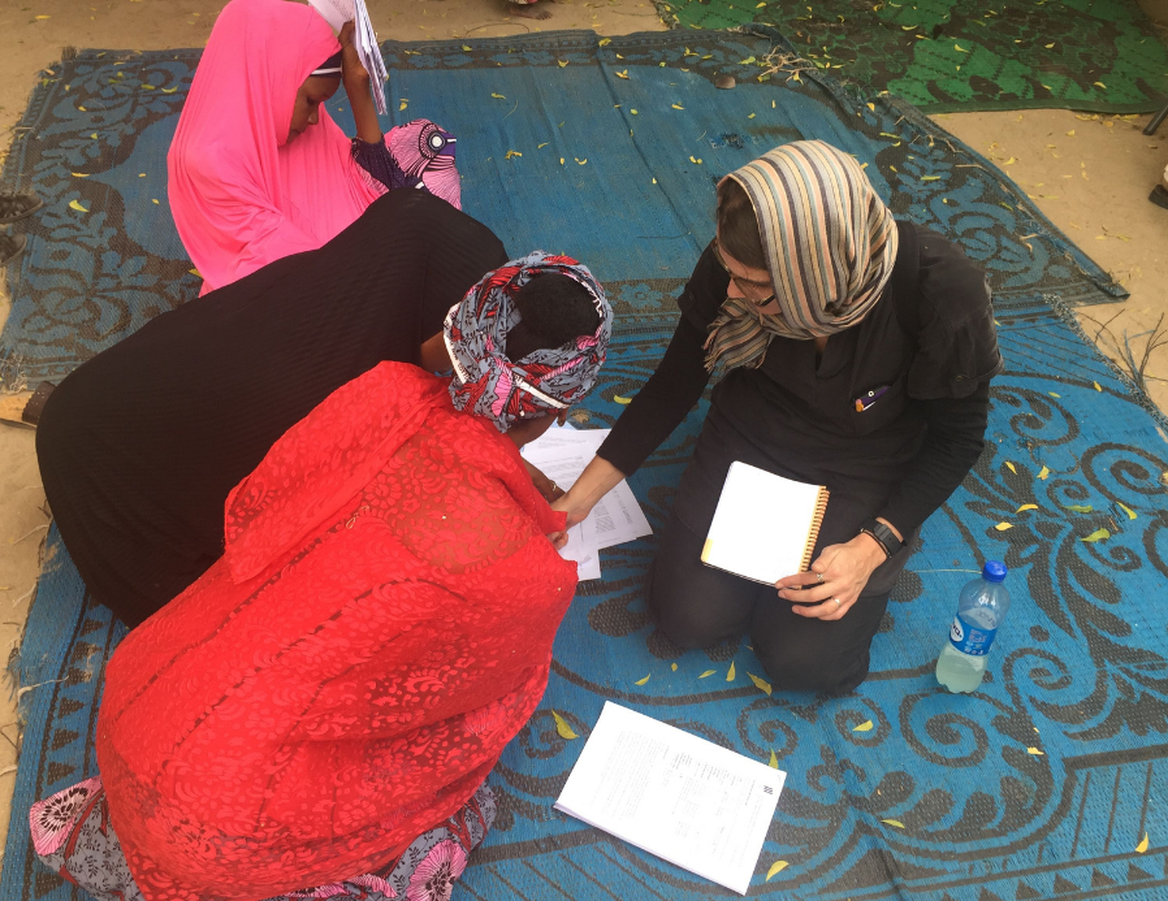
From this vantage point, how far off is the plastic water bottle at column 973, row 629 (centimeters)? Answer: Somewhere near 174.7 cm.
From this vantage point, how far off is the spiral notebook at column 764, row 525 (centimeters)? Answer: Somewhere near 172.0 cm.
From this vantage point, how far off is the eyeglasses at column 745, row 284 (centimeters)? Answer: Somewhere near 154.4 cm.
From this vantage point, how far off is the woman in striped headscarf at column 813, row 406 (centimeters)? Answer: Somewhere near 173.7 cm.
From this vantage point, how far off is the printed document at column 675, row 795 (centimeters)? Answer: Somewhere near 167.1 cm.
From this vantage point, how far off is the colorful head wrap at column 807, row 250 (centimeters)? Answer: Somewhere near 145.4 cm.
